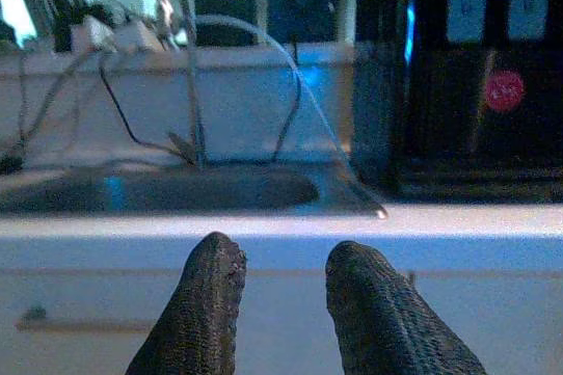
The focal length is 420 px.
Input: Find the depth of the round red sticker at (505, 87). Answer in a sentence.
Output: From the lens, the round red sticker at (505, 87) is about 18.8 in away.
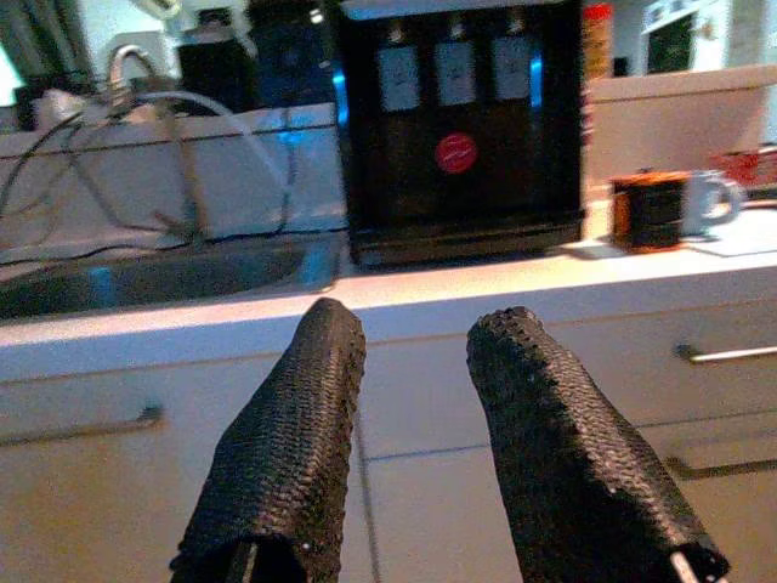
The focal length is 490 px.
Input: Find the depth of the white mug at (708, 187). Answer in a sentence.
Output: From the lens, the white mug at (708, 187) is about 21.6 in away.
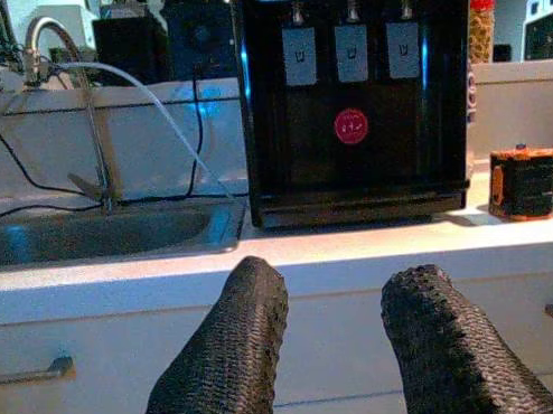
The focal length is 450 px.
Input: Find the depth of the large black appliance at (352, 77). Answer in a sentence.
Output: From the lens, the large black appliance at (352, 77) is about 21.7 in away.
